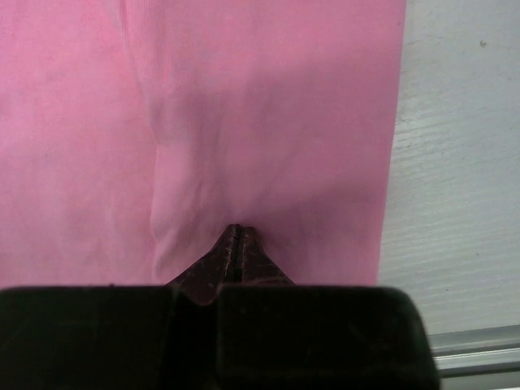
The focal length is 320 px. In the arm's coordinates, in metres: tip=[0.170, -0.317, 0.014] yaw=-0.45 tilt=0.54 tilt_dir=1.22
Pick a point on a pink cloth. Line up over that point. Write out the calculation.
Pink cloth: pixel (163, 122)
Spot straight below the gripper: (242, 231)
Offset right in the image: about -0.032 m
Offset up in the image: about 0.051 m
Image right, in the arm's axes = (cos(yaw), sin(yaw)) = (cos(-0.45), sin(-0.45)) = (0.900, -0.435)
Image up, in the arm's axes = (-sin(yaw), cos(yaw)) = (0.435, 0.900)
Move = offset right * image right + offset up * image up = -0.032 * (0.900, -0.435) + 0.051 * (0.435, 0.900) = (-0.007, 0.060) m
Target = tip + move = (0.170, -0.317) + (-0.007, 0.060) = (0.163, -0.257) m
Length of the move = sqrt((-0.007)^2 + 0.060^2) = 0.060 m
Lined up before moving (within 0.02 m)? 0.060 >= 0.02, so no
